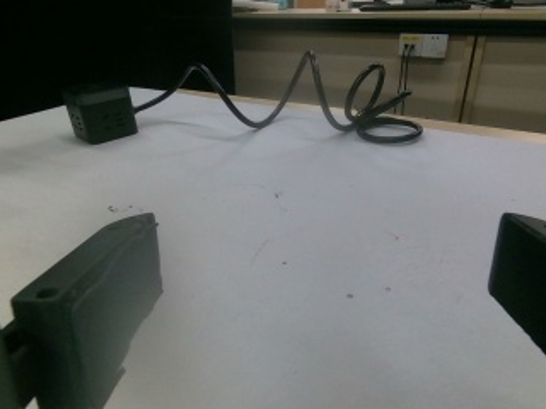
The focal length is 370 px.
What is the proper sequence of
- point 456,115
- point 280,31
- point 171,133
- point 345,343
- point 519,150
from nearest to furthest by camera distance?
point 345,343, point 519,150, point 171,133, point 456,115, point 280,31

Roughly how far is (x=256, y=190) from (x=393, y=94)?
1.35 m

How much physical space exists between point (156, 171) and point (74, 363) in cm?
31.3

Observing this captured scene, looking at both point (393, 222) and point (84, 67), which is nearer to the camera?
point (393, 222)

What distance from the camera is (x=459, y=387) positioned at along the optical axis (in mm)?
149

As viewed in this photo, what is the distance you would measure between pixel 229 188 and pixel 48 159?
8.53 inches

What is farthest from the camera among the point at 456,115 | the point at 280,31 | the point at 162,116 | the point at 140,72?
the point at 280,31

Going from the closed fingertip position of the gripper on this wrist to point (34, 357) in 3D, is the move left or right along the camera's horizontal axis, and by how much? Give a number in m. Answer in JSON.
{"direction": "left", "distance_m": 0.052}

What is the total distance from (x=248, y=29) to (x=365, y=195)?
5.315ft

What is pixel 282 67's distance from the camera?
1.69 meters

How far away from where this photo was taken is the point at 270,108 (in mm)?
519

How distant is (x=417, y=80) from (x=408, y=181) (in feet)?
4.20

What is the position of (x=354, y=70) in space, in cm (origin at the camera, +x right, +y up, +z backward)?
(33.8, 55.6, -152.2)

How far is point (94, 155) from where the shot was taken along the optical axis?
40.2 centimetres

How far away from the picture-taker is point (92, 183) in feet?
1.13

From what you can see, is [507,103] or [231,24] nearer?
[507,103]

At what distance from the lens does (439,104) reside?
1413 millimetres

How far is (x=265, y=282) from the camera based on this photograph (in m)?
0.21

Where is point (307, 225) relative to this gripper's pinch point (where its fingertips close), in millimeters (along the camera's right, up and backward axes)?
(11, -9, -150)

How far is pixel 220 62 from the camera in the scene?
1.42 meters

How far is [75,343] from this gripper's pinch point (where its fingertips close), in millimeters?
71

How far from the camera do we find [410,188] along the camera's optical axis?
30.0 cm

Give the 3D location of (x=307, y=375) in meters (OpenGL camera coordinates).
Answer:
(0.015, -0.074, -0.160)

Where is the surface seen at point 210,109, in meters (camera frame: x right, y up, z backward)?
(-0.087, 0.134, -0.529)

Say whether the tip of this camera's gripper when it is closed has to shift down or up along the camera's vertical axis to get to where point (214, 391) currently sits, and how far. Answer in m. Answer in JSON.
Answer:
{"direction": "down", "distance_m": 0.072}

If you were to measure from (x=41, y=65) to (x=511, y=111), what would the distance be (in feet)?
4.87

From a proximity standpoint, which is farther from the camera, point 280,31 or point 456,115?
point 280,31
